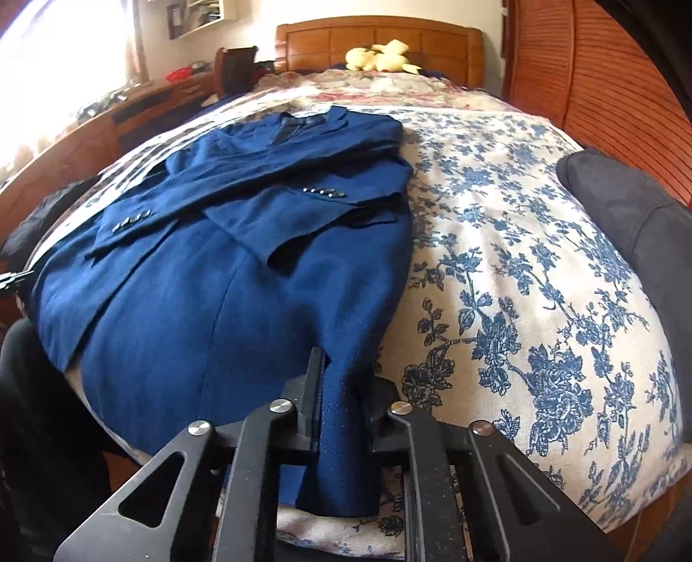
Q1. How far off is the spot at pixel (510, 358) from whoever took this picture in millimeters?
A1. 118 millimeters

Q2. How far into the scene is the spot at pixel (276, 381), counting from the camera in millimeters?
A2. 118 millimeters

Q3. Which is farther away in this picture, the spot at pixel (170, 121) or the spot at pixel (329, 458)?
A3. The spot at pixel (170, 121)

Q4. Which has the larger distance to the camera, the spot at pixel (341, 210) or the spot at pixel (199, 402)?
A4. The spot at pixel (341, 210)

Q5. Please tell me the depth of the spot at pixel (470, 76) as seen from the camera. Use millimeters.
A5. 1204 millimeters

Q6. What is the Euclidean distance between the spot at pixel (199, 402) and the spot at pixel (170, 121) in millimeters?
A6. 1835 millimeters

